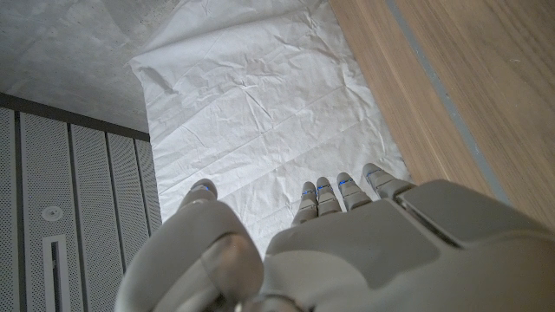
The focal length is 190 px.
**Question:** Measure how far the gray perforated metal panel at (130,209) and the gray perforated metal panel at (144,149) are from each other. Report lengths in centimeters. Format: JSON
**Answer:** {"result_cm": 48.4}

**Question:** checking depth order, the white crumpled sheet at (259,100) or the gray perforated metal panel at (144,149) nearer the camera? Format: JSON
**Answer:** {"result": "white crumpled sheet"}

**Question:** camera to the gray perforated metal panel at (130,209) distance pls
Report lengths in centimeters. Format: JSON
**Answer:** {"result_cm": 132.8}

